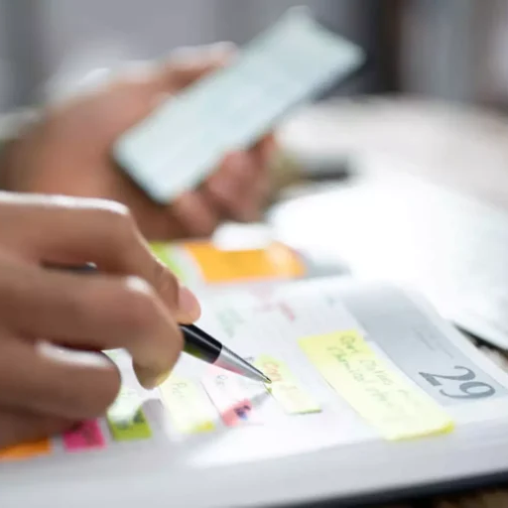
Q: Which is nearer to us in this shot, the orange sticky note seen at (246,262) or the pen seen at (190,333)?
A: The pen.
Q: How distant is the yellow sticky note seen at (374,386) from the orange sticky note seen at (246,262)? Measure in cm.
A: ~14.2 cm.
